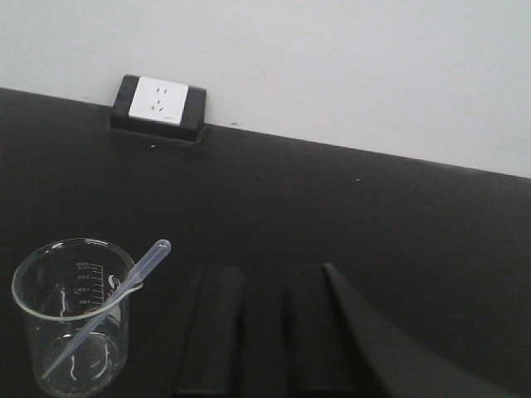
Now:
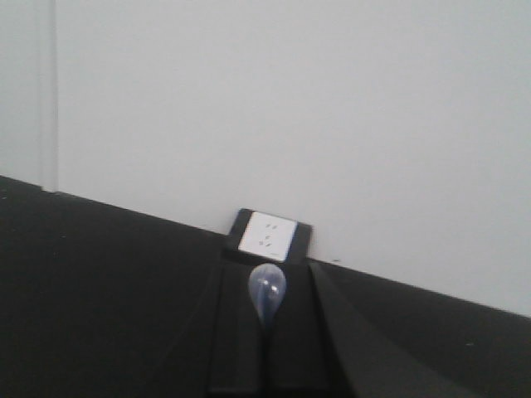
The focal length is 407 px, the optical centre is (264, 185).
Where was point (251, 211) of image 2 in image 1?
[138, 77]
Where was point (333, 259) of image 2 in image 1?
[231, 122]
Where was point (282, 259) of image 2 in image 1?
[177, 123]
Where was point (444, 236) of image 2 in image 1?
[333, 88]
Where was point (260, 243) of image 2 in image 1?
[152, 108]
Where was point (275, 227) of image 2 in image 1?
[165, 91]
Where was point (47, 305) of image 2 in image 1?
out of view
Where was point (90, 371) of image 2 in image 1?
out of view
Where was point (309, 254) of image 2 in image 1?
[205, 119]
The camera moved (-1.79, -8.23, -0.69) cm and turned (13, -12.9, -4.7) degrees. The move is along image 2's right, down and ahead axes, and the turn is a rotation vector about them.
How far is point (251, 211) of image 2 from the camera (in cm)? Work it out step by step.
Same point in image 1: (138, 77)
Lens distortion: small
Without the rotation = (138, 77) rotated by (-13, 12.9, 4.7) degrees = (241, 169)
Shift in y = 169 - 211 = -42 px
Pixels from centre = 169 - 185 = -16 px
Depth = (focal length · move down - pixels from centre · move ahead) / shift = (407 · (-8.23) - (-16) · (-0.69)) / (-42) = (-3349.61 - 11.04) / (-42) = -3360.65 / (-42) = 80.0 cm
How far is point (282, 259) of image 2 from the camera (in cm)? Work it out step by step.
Same point in image 1: (177, 123)
Lens distortion: small
Without the rotation = (177, 123) rotated by (-13, 12.9, 4.7) degrees = (272, 213)
Shift in y = 213 - 259 = -46 px
Pixels from centre = 213 - 185 = 28 px
Depth = (focal length · move down - pixels from centre · move ahead) / shift = (407 · (-8.23) - 28 · (-0.69)) / (-46) = (-3349.61 - (-19.32)) / (-46) = -3330.29 / (-46) = 72.4 cm
